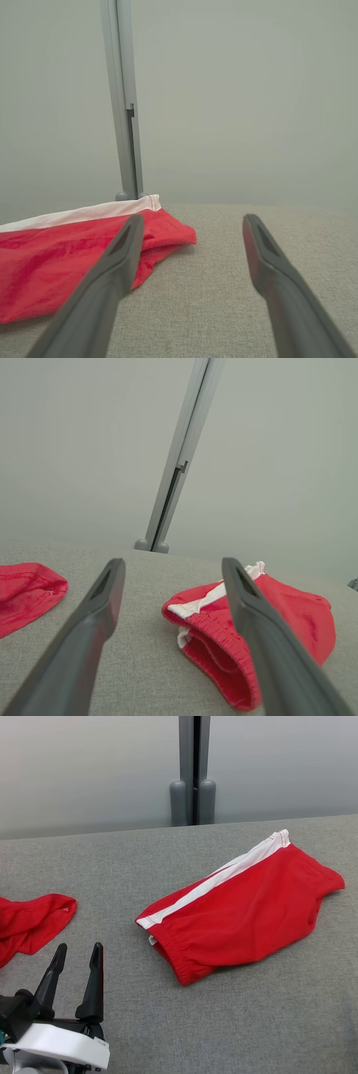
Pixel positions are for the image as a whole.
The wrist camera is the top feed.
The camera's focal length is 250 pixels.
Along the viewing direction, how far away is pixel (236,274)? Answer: 26 centimeters.
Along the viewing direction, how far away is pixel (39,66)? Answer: 65 centimeters.
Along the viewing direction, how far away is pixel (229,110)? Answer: 66 centimeters.
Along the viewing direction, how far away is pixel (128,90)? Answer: 66 centimeters.
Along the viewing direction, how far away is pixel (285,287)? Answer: 7 centimeters.
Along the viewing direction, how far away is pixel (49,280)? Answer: 22 centimeters.
